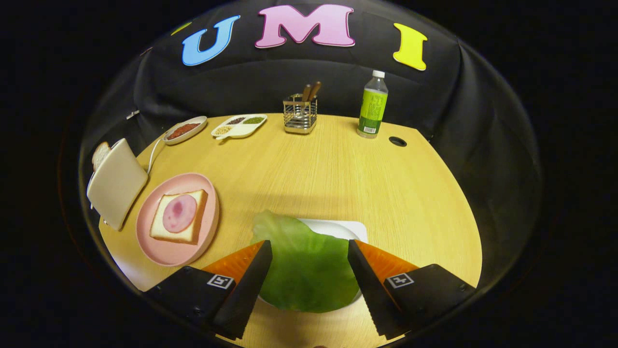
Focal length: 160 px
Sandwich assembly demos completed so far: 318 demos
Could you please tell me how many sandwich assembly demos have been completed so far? So far, 318 demos have been completed.
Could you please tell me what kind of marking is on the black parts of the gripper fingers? Small black-and-white square markers
Tell me the distance between the camera and the broad green leaf at (304, 263). [cm] Leave out the unit. 15.0
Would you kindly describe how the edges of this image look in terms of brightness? Very dark, nearly black
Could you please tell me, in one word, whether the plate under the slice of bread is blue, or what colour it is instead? Pink
